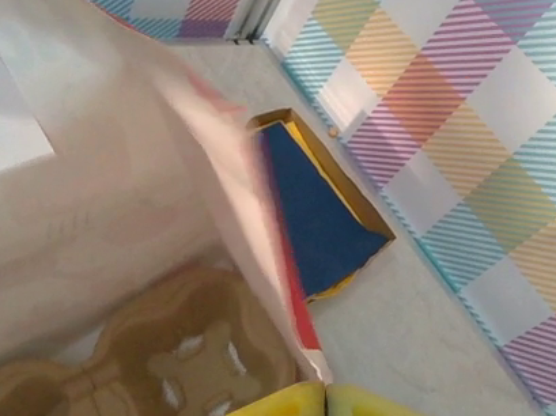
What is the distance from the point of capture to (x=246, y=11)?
0.84 meters

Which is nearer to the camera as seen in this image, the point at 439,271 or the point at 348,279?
the point at 348,279

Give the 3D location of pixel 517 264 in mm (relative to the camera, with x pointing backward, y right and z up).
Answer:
(-629, 291, -69)

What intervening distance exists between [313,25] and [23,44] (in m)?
0.68

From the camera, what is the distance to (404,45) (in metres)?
0.68

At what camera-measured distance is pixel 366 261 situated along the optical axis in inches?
22.20

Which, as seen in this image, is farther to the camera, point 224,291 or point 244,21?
point 244,21

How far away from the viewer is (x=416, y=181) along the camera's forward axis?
710 mm

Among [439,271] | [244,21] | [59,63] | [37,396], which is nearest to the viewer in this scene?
[59,63]

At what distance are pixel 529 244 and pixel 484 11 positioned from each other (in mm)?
276

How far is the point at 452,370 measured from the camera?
1.938 ft

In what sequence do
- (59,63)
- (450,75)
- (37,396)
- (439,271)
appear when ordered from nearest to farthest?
(59,63) → (37,396) → (450,75) → (439,271)

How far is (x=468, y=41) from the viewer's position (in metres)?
0.61

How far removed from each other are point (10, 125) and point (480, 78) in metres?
0.57

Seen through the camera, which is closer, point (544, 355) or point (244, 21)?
point (544, 355)

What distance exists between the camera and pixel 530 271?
61.9 cm

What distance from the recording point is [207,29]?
2.761 ft

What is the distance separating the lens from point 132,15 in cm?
73.9

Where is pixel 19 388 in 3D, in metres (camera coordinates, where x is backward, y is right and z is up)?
(-0.303, -0.142, -0.099)

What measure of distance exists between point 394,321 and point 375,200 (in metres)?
0.20

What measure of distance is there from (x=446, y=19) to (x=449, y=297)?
345 millimetres

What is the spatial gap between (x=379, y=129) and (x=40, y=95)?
0.62 meters

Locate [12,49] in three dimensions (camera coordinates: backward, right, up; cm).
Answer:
(-14.8, -7.1, 4.2)
